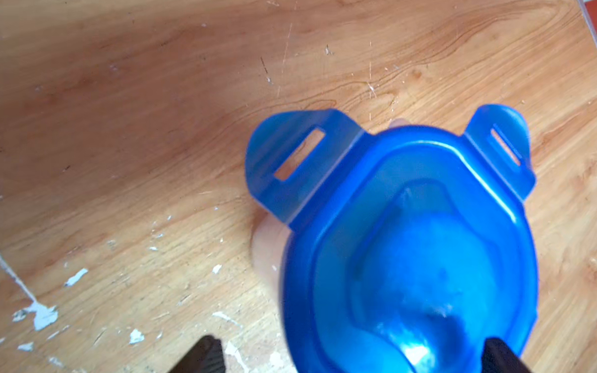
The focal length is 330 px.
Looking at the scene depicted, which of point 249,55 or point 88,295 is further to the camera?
point 249,55

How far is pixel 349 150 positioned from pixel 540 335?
30.8cm

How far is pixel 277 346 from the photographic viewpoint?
22.4 centimetres

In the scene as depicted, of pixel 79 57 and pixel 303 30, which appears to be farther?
pixel 303 30

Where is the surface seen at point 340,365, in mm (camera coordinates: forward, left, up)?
(89, -12, -43)

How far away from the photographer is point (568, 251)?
0.967ft

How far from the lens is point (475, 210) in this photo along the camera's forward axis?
9.7 centimetres

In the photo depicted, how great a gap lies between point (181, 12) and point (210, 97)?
0.178 ft

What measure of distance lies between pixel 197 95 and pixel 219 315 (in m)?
0.128

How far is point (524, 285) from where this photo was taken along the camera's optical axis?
98 millimetres

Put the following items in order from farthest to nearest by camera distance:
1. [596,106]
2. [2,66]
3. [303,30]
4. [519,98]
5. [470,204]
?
[596,106] > [519,98] > [303,30] > [2,66] > [470,204]

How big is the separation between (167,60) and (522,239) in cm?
21.5

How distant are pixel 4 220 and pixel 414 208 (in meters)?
0.207

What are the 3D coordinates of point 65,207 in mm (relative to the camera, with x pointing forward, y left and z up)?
(204, 121, -9)

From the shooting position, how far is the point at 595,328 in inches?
11.64

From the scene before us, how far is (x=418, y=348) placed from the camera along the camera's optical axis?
0.294 feet

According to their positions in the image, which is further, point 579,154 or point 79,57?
point 579,154

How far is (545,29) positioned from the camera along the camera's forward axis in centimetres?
31.3

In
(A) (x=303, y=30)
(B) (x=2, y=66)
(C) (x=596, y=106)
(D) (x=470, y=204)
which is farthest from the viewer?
(C) (x=596, y=106)

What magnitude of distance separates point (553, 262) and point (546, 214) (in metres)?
0.044

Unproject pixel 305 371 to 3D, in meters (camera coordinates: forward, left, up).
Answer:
(0.088, -0.003, -0.043)

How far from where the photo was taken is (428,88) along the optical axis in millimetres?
269

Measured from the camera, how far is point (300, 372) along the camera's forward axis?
8.8 cm
